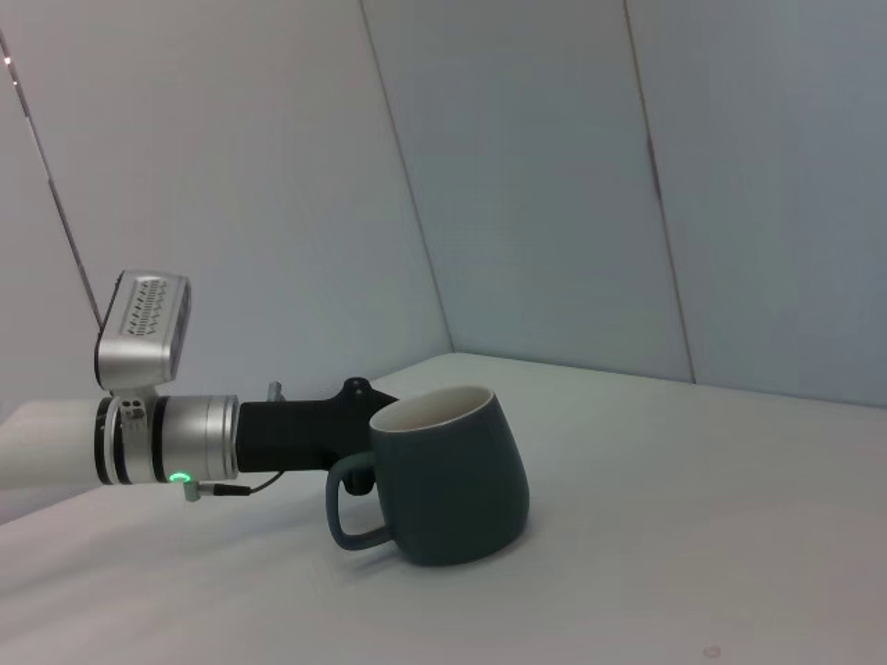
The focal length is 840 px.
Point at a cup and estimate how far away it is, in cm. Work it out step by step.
Position in the image: (446, 478)
Edges: (327, 512), (519, 456)
Apparent size = sqrt((519 - 327)^2 + (512 - 456)^2) = 200 px
True size: about 12.8 cm
Distance = focal length * true size / apparent size = 840 * 12.8 / 200 = 53.8 cm
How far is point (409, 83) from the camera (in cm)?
93.2
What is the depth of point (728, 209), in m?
0.621
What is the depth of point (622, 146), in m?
0.690
